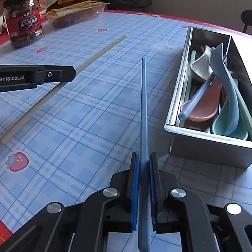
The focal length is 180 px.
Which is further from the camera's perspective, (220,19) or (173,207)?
(220,19)

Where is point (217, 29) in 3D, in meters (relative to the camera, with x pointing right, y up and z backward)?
(0.262, 0.278, -0.425)

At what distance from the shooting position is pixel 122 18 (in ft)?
1.599

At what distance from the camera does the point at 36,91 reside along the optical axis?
245 mm

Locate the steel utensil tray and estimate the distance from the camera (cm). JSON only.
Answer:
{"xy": [215, 148], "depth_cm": 13.6}

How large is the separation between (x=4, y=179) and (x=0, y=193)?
0.054 feet

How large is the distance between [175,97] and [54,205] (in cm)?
13.1

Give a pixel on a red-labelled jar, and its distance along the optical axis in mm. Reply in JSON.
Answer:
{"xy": [24, 19], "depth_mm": 340}

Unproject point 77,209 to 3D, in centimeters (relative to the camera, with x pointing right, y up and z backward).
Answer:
(-2.3, -3.9, -7.6)

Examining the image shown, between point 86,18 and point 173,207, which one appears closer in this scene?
point 173,207

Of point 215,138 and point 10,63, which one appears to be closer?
point 215,138

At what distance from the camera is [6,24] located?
0.343 metres

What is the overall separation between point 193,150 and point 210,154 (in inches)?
0.59

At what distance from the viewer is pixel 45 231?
5.6 cm

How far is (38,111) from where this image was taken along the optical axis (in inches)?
8.49

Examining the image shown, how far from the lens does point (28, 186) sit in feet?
0.484

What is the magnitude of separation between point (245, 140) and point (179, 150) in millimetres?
58

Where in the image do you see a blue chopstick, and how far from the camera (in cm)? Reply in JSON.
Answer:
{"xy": [143, 106], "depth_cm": 17.9}

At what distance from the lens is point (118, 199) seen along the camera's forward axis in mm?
79

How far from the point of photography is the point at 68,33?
420 mm
